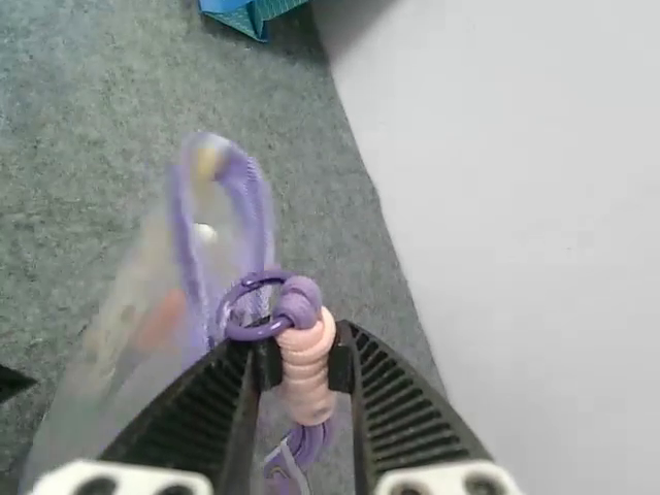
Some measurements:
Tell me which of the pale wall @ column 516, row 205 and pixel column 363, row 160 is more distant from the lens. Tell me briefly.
Pixel column 363, row 160, by depth.
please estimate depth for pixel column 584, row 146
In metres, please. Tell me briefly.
Looks like 0.375 metres.
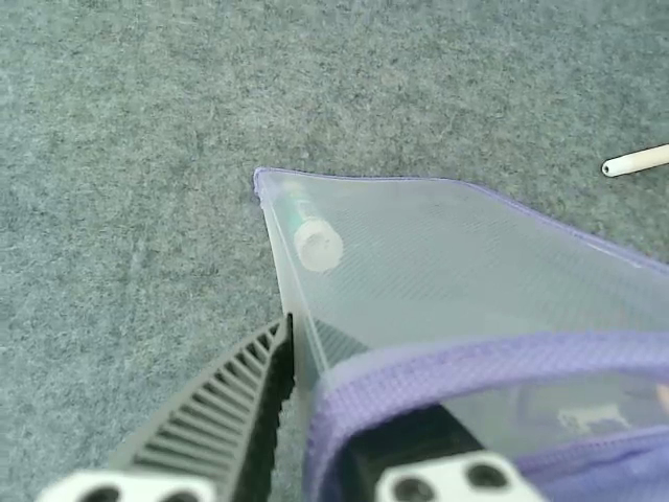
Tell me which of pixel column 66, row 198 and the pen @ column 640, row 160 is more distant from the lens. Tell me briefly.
The pen @ column 640, row 160, by depth.
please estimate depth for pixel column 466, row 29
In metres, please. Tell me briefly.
Looks like 0.325 metres.
